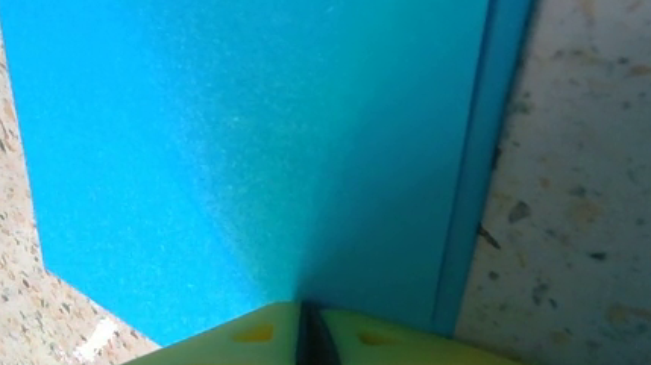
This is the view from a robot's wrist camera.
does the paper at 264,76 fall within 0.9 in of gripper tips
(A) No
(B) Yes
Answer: (A) No
